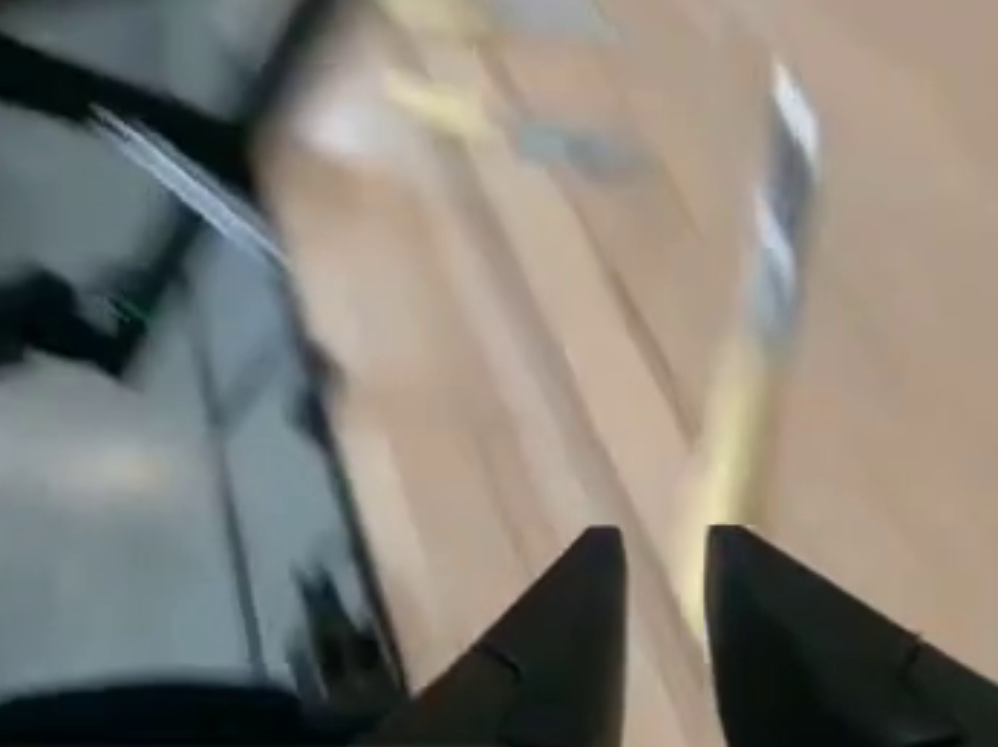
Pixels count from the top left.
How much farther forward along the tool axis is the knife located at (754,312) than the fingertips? around 26.5 centimeters
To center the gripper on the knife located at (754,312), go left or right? right
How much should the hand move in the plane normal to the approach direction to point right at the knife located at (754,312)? 6.2 centimeters right, then 4.0 centimeters down
